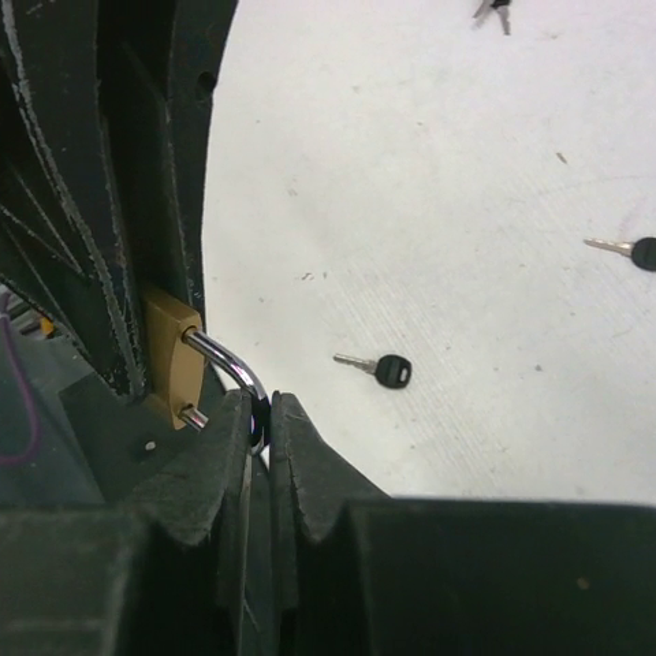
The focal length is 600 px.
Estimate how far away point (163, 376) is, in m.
0.157
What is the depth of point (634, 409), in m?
0.435
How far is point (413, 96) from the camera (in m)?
0.542
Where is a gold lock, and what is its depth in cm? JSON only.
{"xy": [171, 317], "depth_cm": 15.0}
